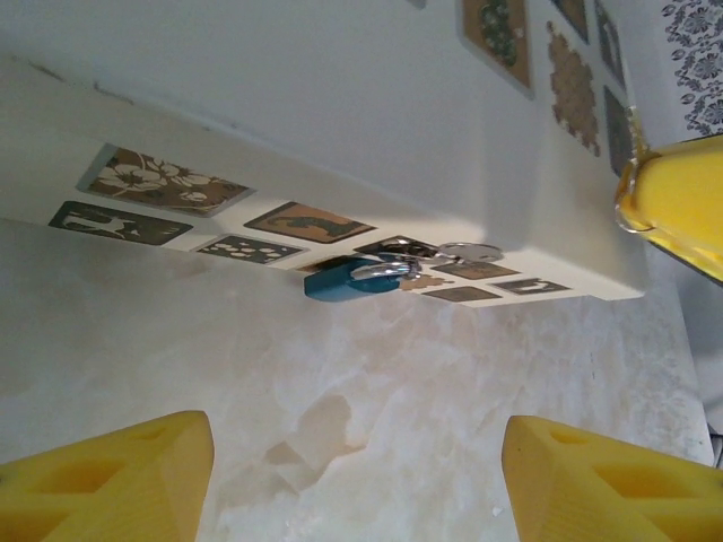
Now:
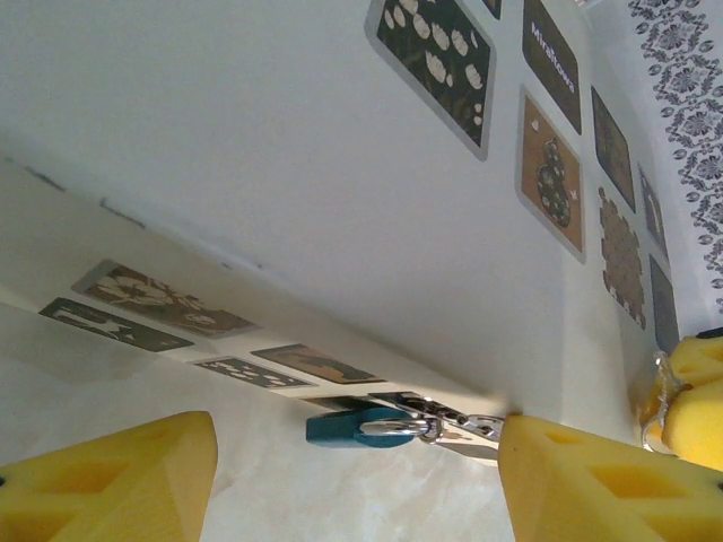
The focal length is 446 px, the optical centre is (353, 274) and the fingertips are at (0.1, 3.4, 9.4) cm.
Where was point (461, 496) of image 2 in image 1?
[429, 347]
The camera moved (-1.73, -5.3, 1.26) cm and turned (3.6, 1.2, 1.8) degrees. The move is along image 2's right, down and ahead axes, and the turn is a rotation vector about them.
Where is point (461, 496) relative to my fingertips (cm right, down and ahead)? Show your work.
Same point in image 1: (429, 347)
Lens distortion: small
Without the rotation = (429, 347) rotated by (-3.6, -1.2, -1.8) degrees = (423, 373)
Shift in y = 373 - 496 = -123 px
Pixels from centre = 373 - 274 = 99 px
Depth = (focal length * move down - pixels from centre * move ahead) / shift = (446 * (-5.3) - 99 * 1.26) / (-123) = (-2363.8 - 124.74) / (-123) = -2488.54 / (-123) = 20.2 cm
Right of the camera = (x - centre x) * depth / focal length = (461 - 353) * 20.2 / 446 = 4.9 cm
Down from the camera = (y - centre y) * depth / focal length = (496 - 274) * 20.2 / 446 = 10.1 cm
From the fingertips = (right, down, depth) - fingertips = (4.9, 10.1, 20.2) - (0.1, 3.4, 9.4) = (4.8, 6.7, 10.8) cm
Would the fingertips close on that exact spot? no
